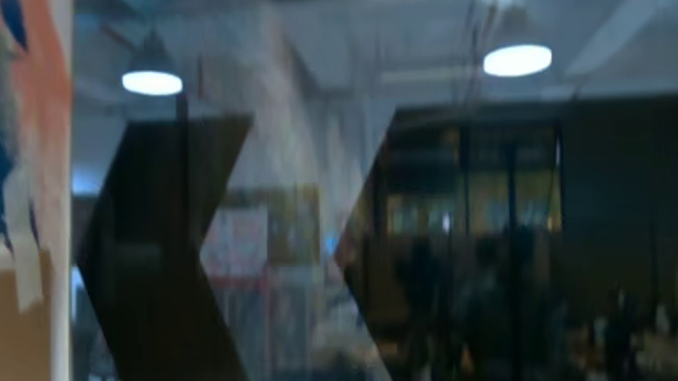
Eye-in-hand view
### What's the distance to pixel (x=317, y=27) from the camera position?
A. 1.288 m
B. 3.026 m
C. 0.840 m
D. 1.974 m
C.

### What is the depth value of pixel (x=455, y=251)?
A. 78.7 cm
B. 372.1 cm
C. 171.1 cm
A.

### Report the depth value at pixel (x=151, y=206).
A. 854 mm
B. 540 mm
A.

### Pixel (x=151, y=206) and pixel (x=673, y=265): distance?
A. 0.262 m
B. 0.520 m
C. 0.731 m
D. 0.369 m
C.

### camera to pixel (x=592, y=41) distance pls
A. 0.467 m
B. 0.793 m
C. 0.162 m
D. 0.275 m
B.

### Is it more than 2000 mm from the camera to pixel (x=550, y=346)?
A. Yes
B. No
B.

